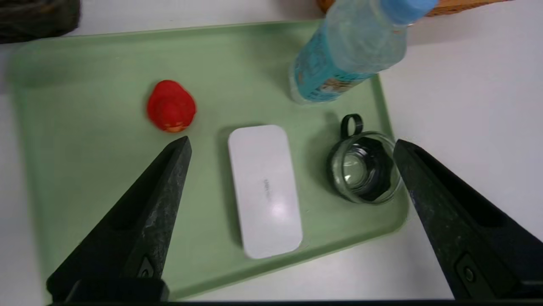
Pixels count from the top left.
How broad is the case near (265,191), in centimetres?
6.1 centimetres
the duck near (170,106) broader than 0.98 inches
yes
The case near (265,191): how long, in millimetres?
129 millimetres
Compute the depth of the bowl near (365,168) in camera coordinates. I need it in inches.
12.9 inches
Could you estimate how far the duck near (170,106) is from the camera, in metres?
0.244 metres
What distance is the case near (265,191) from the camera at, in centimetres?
26.7 centimetres
